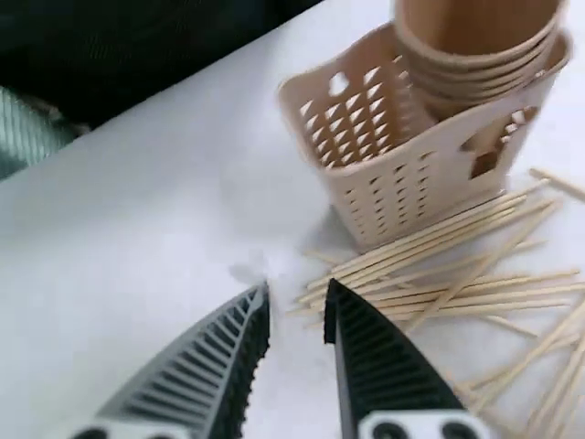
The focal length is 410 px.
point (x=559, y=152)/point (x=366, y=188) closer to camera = Point (x=366, y=188).
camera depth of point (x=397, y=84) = 27.6 cm.
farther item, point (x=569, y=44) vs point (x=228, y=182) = Point (x=228, y=182).
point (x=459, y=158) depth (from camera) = 25.0 cm.
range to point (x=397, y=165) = 22.6 cm.
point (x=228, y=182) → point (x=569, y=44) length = 30.4 cm.
